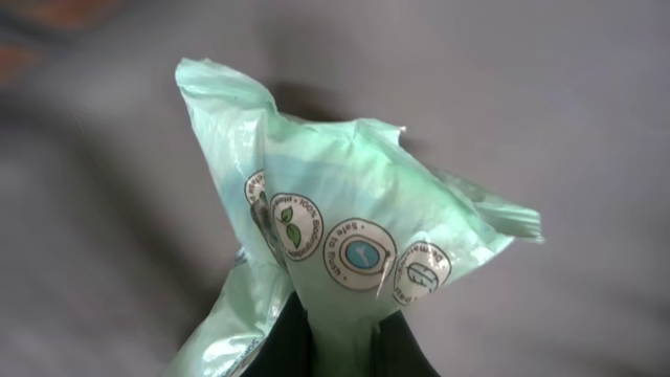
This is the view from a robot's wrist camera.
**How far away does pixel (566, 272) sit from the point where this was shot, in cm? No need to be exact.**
15 cm

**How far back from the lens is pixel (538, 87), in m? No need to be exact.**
0.14 m

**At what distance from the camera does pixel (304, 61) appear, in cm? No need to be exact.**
13 cm

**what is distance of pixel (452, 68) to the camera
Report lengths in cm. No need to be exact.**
14 cm

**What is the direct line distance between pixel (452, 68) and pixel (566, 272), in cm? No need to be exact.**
11 cm

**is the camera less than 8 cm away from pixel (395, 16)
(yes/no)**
no

